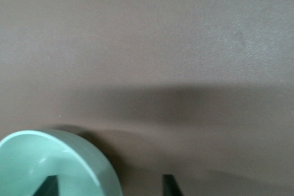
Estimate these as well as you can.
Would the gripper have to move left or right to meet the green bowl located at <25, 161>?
Left.
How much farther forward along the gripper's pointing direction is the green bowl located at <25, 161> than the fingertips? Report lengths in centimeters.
Approx. 5.1 centimeters.
